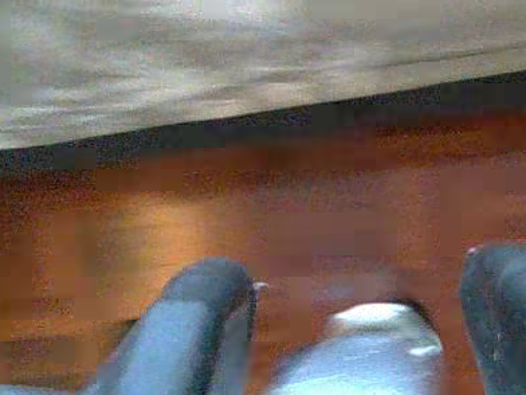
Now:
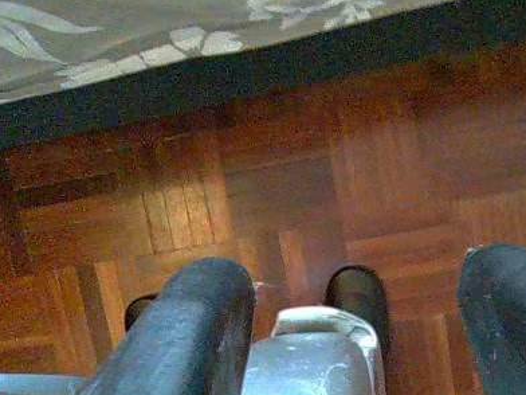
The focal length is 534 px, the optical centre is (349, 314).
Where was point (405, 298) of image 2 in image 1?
hidden
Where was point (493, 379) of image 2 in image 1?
on the gripper
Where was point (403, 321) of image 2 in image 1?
hidden
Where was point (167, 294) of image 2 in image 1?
on the gripper
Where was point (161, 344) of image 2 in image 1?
on the gripper
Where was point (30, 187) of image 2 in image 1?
out of view
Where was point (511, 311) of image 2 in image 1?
on the gripper
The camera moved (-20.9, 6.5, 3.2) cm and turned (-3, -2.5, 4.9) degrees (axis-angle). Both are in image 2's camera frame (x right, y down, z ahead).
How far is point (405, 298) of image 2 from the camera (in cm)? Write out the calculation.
Same point in image 1: hidden, so can't triangulate
Depth by eye ≈ 67.6 cm
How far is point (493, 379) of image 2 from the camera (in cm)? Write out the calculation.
Same point in image 1: it moves with the camera, so can't triangulate
Depth by eye ≈ 8.7 cm
